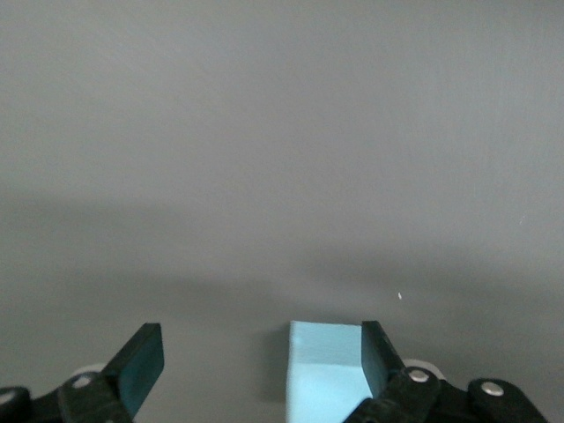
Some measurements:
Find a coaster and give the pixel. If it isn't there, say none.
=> none
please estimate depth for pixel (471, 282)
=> about 10.8 inches
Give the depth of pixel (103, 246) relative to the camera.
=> about 10.8 inches
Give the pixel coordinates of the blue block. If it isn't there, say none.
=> (324, 370)
